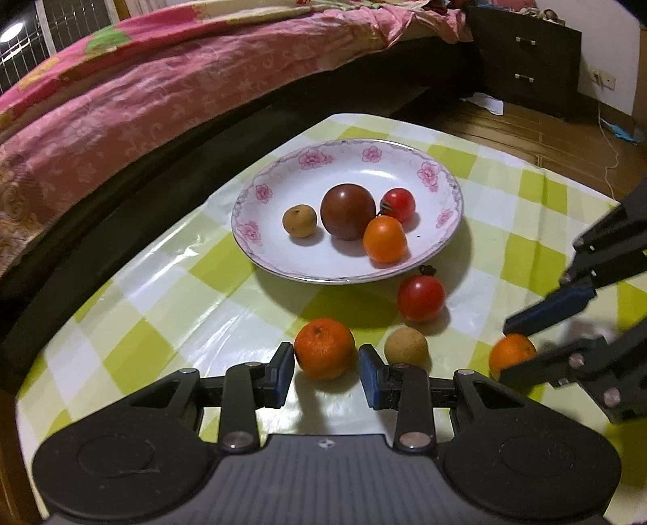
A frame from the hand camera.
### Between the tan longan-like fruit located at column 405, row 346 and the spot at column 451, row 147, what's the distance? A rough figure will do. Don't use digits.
twenty-six centimetres

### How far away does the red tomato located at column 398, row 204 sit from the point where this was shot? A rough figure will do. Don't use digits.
twenty-two centimetres

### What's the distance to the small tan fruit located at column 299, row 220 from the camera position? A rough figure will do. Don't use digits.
twenty-two centimetres

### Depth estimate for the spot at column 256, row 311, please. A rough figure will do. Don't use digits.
twenty-one centimetres

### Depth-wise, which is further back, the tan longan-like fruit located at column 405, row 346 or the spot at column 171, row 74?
the spot at column 171, row 74

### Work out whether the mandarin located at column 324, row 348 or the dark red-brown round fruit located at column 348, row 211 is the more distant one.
the dark red-brown round fruit

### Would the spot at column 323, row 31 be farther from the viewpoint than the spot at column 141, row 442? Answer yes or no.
yes

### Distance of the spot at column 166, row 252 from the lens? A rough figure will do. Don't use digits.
twenty-five centimetres

